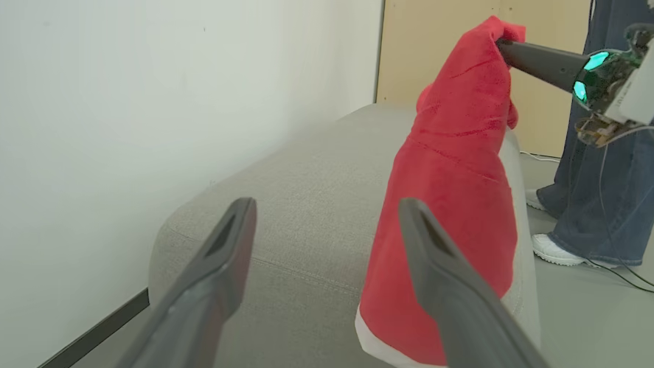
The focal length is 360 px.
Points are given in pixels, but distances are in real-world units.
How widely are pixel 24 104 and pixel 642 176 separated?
1.181 m

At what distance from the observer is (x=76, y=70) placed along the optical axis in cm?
59.3

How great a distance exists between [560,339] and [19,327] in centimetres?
98.3

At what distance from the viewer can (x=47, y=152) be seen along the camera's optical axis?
1.924 ft

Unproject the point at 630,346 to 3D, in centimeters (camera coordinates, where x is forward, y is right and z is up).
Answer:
(69.5, 59.3, -32.0)

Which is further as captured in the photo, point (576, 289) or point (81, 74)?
point (576, 289)

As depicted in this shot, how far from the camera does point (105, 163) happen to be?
68.6cm

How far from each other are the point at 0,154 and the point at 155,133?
28.0 cm

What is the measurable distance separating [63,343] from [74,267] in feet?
0.472

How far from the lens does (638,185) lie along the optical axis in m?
0.776

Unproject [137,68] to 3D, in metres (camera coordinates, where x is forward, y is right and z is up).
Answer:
(0.694, -0.371, 0.226)

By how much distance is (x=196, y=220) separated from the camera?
1.752ft

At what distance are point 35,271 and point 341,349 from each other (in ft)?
1.770

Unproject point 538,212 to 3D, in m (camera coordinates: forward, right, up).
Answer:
(1.123, 0.662, -0.092)

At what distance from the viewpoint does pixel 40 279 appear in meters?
0.619

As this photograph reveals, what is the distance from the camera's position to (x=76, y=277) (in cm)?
67.9

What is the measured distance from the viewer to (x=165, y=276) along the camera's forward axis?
53.2cm

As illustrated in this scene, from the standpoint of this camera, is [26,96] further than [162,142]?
No

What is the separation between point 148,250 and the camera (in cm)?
82.5

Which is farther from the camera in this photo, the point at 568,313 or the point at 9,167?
the point at 568,313

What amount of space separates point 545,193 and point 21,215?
127.4 centimetres
